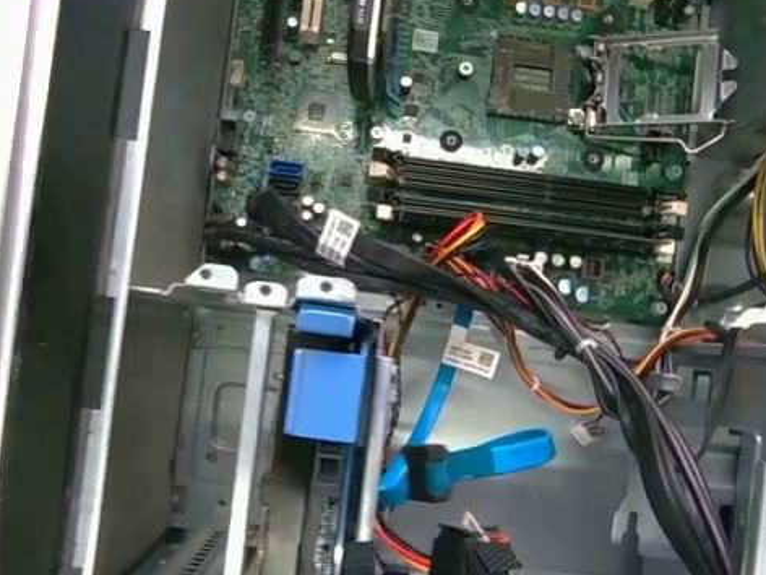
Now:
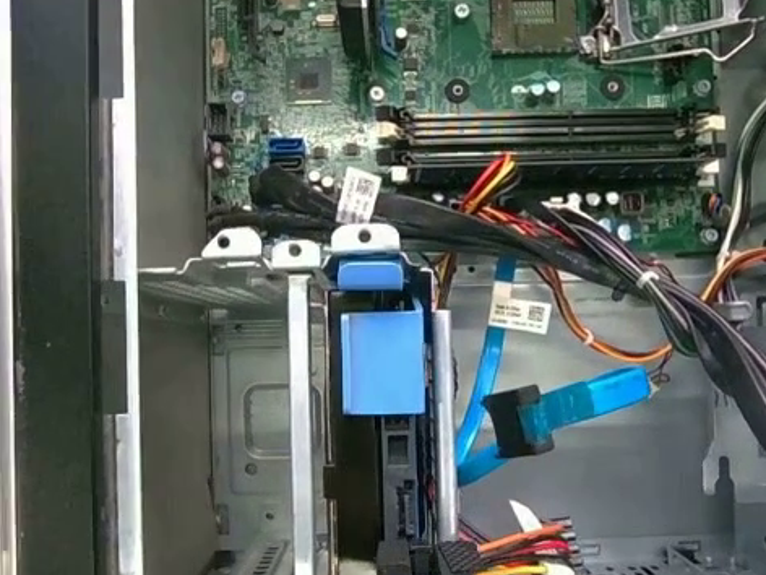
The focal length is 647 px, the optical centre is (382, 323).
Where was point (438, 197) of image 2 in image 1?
[418, 237]
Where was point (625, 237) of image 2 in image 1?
[582, 299]
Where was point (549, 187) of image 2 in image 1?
[521, 242]
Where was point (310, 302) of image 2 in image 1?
[273, 334]
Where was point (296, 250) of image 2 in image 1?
[266, 290]
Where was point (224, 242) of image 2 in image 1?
[206, 274]
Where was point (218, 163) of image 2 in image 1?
[221, 175]
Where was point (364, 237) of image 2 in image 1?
[325, 288]
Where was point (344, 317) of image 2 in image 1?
[298, 352]
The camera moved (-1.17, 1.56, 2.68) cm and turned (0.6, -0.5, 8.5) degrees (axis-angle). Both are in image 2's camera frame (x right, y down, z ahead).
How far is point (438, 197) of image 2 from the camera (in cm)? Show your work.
Match in image 1: (418, 237)
Lens distortion: small
Without the rotation = (418, 237) rotated by (-0.6, 0.5, -8.5) degrees = (411, 239)
Shift in y = 239 - 197 = 42 px
Pixels from centre = 239 - 323 = -84 px
Depth = (focal length × move down - pixels from centre × move ahead) / shift = (647 × 1.56 - (-84) × 2.68) / 42 = (1009.32 - (-225.12)) / 42 = 1234.44 / 42 = 29.4 cm
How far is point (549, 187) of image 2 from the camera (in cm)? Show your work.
Match in image 1: (521, 242)
Lens distortion: small
Without the rotation = (521, 242) rotated by (-0.6, 0.5, -8.5) degrees = (514, 229)
Shift in y = 229 - 187 = 42 px
Pixels from centre = 229 - 323 = -94 px
Depth = (focal length × move down - pixels from centre × move ahead) / shift = (647 × 1.56 - (-94) × 2.68) / 42 = (1009.32 - (-251.92)) / 42 = 1261.24 / 42 = 30.0 cm
